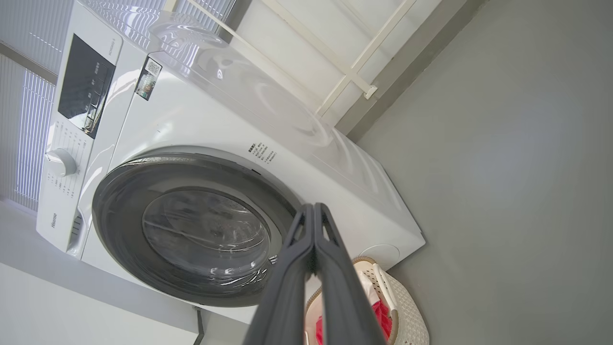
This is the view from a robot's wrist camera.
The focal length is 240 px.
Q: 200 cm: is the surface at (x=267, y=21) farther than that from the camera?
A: No
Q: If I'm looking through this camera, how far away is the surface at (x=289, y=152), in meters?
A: About 0.436 m.
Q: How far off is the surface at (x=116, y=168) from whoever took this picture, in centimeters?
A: Roughly 41.9 cm.
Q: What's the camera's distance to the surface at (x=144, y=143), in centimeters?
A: I'd estimate 42.6 cm.
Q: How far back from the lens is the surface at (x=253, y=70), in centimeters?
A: It's about 68.3 cm away.
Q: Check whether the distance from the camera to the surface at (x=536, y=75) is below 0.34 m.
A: No
